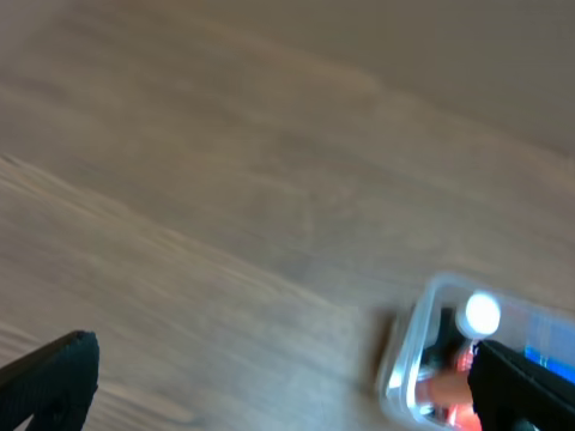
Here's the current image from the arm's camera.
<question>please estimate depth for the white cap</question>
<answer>0.323 meters</answer>
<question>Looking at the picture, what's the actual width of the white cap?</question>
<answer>0.038 meters</answer>
